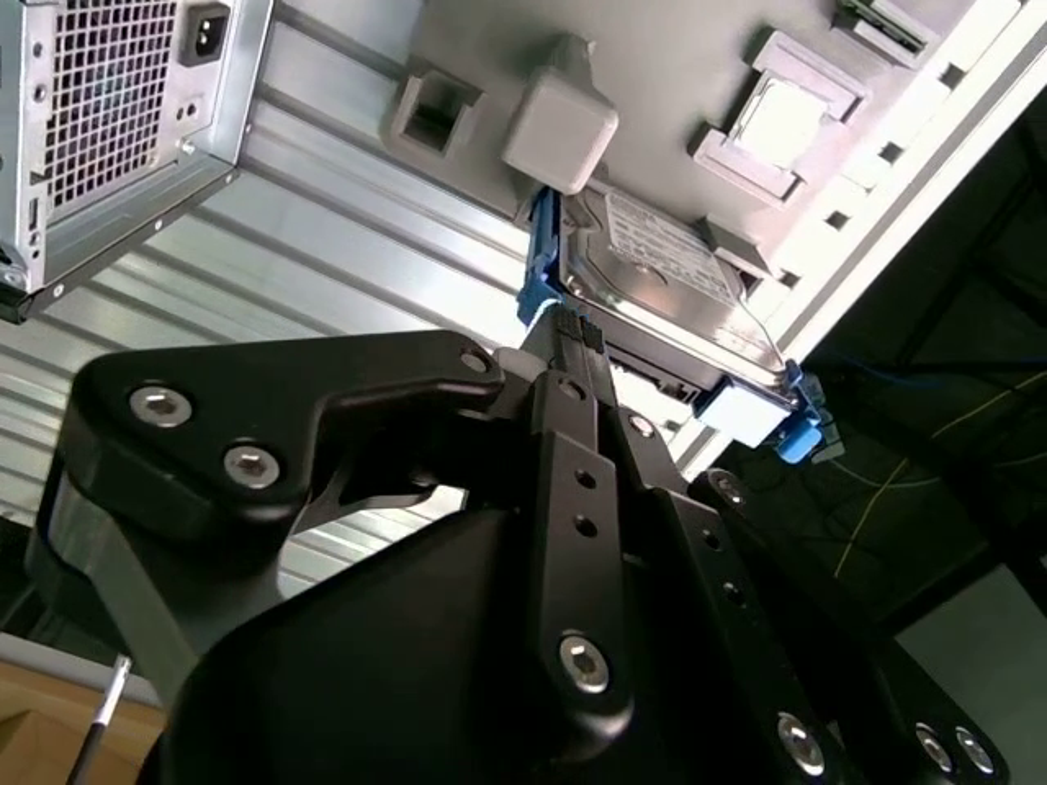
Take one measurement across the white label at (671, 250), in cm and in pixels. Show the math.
Physical size ≈ 6.0 cm
Endpoints: (609, 219), (725, 277)
Size in the image = √((725 - 609)² + (277 - 219)²) = 130 px
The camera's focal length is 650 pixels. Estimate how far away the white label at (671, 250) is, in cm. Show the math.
Distance = focal length × physical size / size in the image = 650 × 6.0 / 130 = 30.0 cm
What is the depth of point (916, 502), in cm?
150.4
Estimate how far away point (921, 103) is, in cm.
31.4
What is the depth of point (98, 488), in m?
0.070
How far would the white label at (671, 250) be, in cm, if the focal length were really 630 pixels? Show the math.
Distance = focal length × physical size / size in the image = 630 × 6.0 / 130 = 29.1 cm
